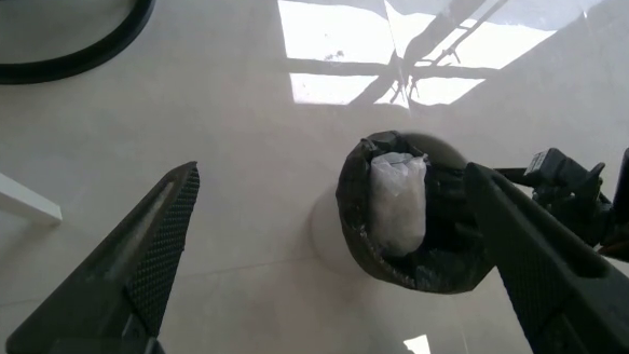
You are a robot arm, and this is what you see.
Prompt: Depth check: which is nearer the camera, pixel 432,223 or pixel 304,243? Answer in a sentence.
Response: Out of pixel 432,223 and pixel 304,243, closest to the camera is pixel 432,223.

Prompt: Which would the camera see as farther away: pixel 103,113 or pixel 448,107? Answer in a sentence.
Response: Measured from the camera, the farther of pixel 103,113 and pixel 448,107 is pixel 448,107.

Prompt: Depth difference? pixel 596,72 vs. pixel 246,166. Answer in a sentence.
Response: The range offset of pixel 596,72 beyond pixel 246,166 is 0.433 m.

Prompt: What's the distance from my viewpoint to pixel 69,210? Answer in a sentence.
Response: The estimated depth of pixel 69,210 from the camera is 0.601 m.

